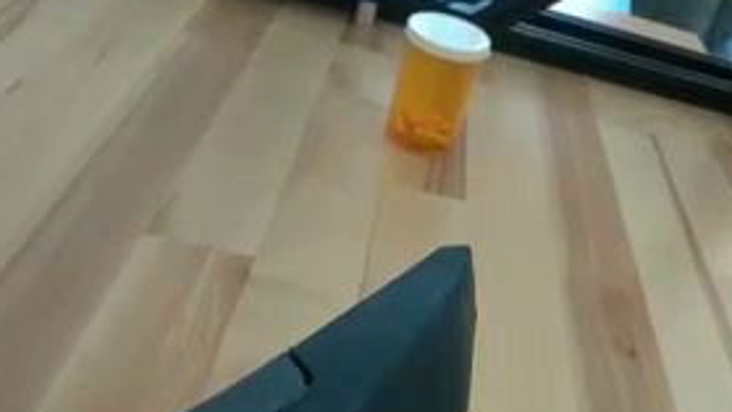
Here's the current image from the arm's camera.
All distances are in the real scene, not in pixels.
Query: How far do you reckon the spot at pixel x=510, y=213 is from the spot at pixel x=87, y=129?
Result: Looks like 20.0cm.
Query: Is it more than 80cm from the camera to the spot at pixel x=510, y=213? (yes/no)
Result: no
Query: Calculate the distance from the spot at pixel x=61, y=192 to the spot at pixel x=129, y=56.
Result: Roughly 13.1cm.
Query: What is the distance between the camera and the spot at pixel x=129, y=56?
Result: Somewhere near 48.3cm.
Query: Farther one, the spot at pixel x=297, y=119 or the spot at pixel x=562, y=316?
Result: Farther: the spot at pixel x=297, y=119
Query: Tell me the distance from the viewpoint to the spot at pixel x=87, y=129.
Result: Its depth is about 41.7cm.
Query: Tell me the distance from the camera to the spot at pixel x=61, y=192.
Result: Close to 37.5cm.
